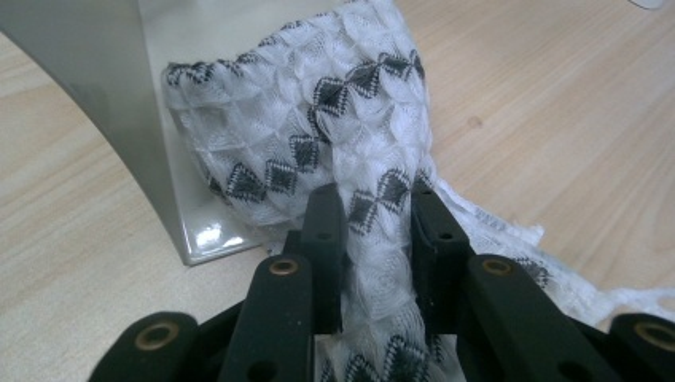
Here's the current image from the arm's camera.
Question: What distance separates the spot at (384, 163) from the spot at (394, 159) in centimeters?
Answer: 0.3 centimeters

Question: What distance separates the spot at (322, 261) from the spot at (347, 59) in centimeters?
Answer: 5.4 centimeters

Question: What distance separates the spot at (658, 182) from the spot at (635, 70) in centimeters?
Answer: 6.0 centimeters

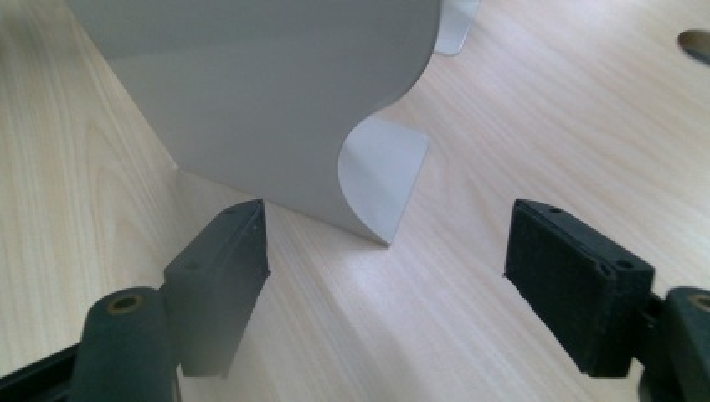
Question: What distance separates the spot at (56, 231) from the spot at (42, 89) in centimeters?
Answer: 12.3 centimeters

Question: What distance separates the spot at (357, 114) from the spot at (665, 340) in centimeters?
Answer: 9.6 centimeters

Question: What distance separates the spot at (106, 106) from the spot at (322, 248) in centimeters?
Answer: 18.5 centimeters

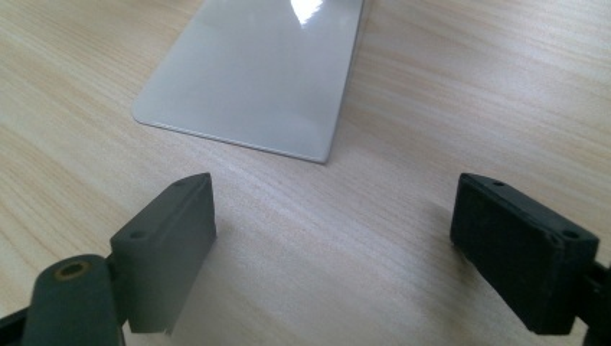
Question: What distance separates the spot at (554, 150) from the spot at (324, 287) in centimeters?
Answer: 10.3 centimeters

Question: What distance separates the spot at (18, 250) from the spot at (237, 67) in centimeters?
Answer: 10.5 centimeters

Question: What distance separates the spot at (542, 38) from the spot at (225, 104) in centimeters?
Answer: 15.4 centimeters

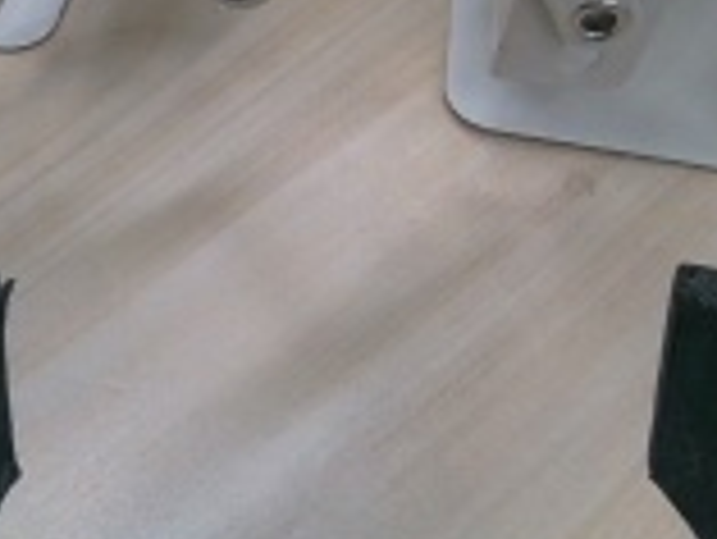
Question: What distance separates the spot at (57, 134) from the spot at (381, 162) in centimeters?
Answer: 6.5 centimeters

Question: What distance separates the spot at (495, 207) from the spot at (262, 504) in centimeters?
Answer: 7.5 centimeters

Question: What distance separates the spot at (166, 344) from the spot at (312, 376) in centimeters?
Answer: 2.7 centimeters

